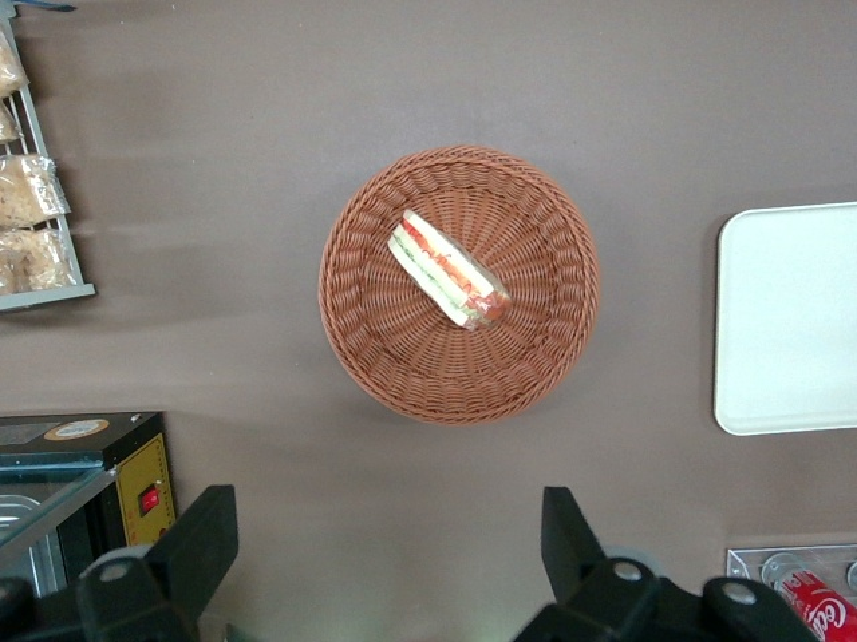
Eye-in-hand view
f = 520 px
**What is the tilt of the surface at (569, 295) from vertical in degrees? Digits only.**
37

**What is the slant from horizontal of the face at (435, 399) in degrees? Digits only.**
51

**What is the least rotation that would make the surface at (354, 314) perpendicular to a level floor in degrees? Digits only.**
37

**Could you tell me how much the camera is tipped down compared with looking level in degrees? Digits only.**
80

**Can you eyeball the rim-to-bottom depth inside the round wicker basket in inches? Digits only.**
1.8

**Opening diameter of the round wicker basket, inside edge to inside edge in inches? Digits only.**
10.8

